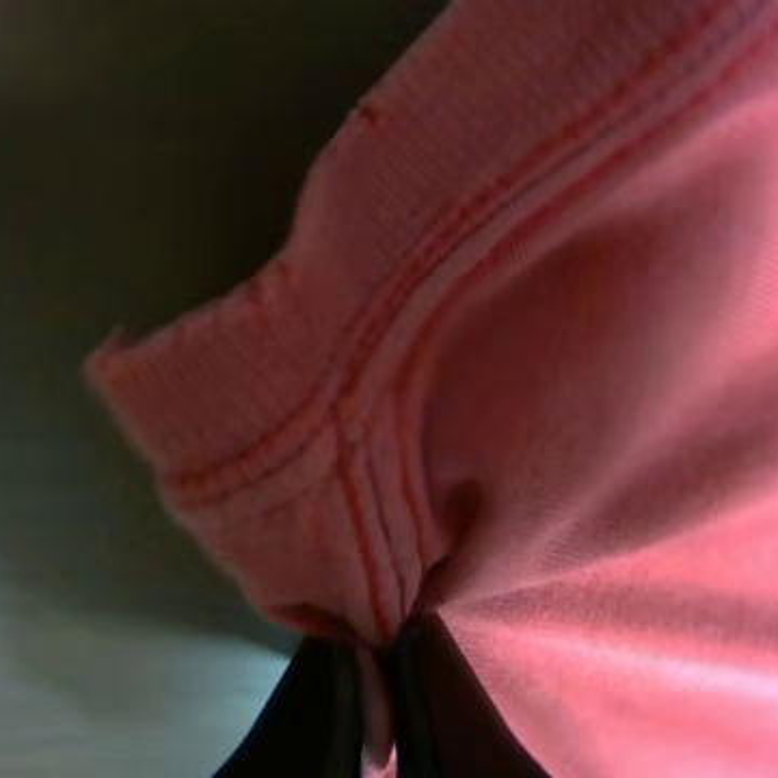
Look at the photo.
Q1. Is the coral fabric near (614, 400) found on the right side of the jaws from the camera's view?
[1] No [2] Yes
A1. [2] Yes

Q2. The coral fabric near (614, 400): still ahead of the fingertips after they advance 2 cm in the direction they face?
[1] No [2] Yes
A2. [1] No

